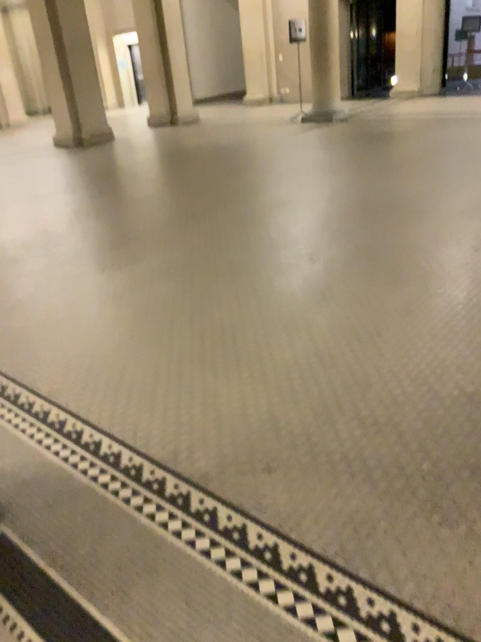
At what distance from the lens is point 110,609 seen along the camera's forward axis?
146 cm

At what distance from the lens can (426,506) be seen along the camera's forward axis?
66.5 inches

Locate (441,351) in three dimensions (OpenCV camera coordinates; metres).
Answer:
(0.94, 0.17, 2.50)

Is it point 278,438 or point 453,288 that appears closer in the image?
point 278,438

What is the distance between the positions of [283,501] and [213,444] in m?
0.41

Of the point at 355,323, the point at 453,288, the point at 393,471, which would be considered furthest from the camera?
the point at 453,288

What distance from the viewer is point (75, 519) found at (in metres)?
1.77

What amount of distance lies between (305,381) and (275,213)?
272cm

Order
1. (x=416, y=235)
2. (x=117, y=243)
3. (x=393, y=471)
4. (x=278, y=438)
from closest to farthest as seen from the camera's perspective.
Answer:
(x=393, y=471) < (x=278, y=438) < (x=416, y=235) < (x=117, y=243)

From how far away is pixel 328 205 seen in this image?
4883mm

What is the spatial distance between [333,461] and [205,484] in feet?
1.51

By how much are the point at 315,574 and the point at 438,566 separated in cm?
34

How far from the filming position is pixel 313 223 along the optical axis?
4.47 metres

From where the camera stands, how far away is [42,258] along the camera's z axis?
14.5ft

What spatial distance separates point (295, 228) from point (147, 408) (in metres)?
2.50

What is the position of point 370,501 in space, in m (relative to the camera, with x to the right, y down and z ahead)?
(0.42, 0.60, 1.73)

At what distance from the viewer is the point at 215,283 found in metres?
3.53

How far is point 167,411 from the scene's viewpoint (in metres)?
2.30

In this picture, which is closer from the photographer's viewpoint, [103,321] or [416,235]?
[103,321]

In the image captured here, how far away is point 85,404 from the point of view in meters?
2.40

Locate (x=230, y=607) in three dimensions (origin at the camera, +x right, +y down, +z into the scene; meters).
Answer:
(-0.02, 0.78, 1.44)

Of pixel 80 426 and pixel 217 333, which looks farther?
pixel 217 333

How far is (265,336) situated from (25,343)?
1.36 m
